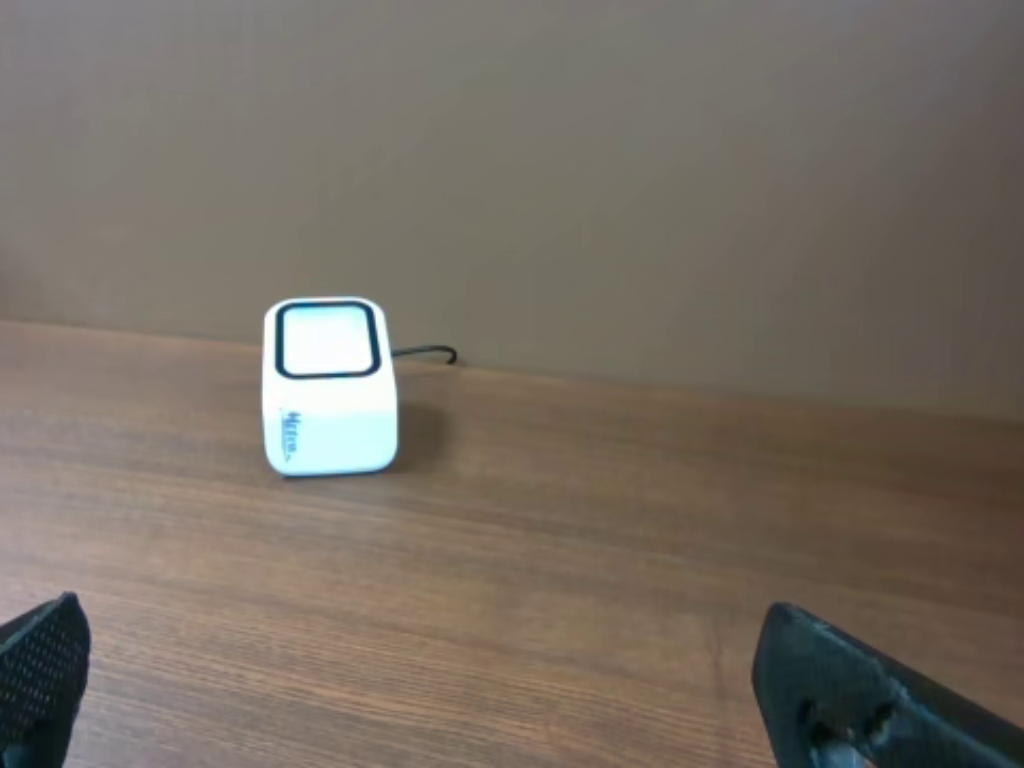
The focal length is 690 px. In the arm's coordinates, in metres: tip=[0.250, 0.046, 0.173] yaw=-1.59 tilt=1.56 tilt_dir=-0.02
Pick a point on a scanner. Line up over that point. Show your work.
Scanner: pixel (327, 385)
Going straight down, the gripper lands: below the image
Error right in the image ~ -0.061 m
Error up in the image ~ 0.349 m
Image right, in the arm's axes = (cos(yaw), sin(yaw)) = (cos(-1.59), sin(-1.59)) = (-0.019, -1.000)
Image up, in the arm's axes = (-sin(yaw), cos(yaw)) = (1.000, -0.019)
Move = error right * image right + error up * image up = -0.061 * (-0.019, -1.000) + 0.349 * (1.000, -0.019) = (0.350, 0.054) m
Goal = tip + move = (0.250, 0.046) + (0.350, 0.054) = (0.600, 0.100) m
Length of the move = sqrt(0.350**2 + 0.054**2) = 0.354 m
Lined up before the move (within 0.02 m)? 0.354 >= 0.02, so no
